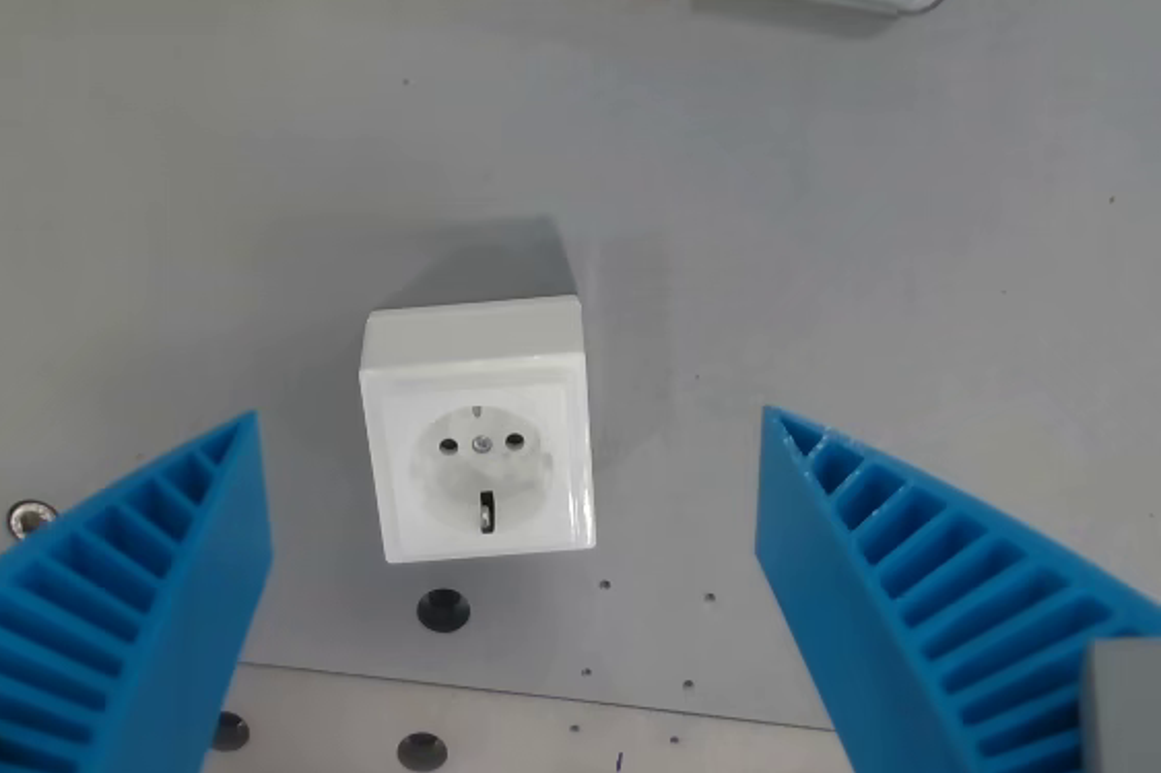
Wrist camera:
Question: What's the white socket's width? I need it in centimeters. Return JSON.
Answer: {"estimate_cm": 6.0}

